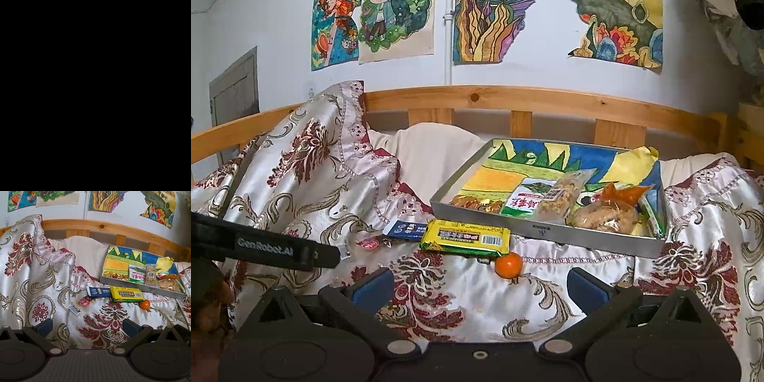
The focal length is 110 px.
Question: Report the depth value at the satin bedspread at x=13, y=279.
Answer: 20.2 cm

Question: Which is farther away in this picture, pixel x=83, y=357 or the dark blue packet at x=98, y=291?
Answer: the dark blue packet at x=98, y=291

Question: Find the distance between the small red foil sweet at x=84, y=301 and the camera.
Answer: 27.5 cm

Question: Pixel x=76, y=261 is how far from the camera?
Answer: 41.5 cm

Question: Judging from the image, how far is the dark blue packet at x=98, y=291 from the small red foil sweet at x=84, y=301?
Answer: 5.5 cm

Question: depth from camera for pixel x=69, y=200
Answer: 44.2 cm

